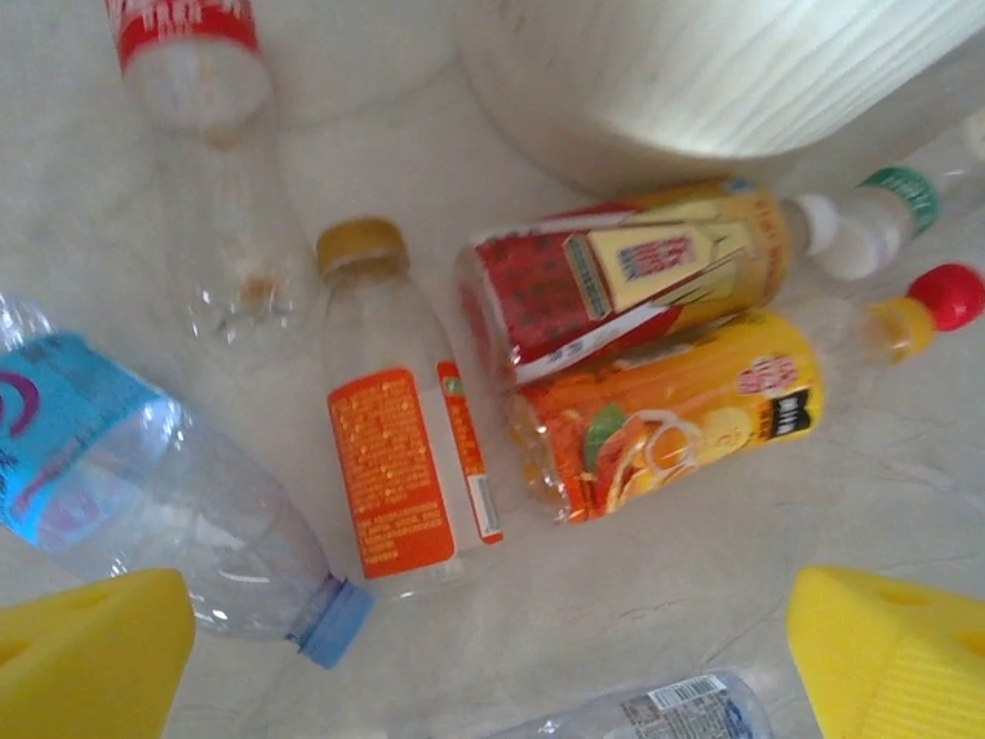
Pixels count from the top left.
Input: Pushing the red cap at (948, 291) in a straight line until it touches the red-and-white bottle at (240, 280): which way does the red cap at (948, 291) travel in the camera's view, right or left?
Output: left
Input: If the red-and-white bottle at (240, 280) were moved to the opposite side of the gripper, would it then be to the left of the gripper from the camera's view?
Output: no
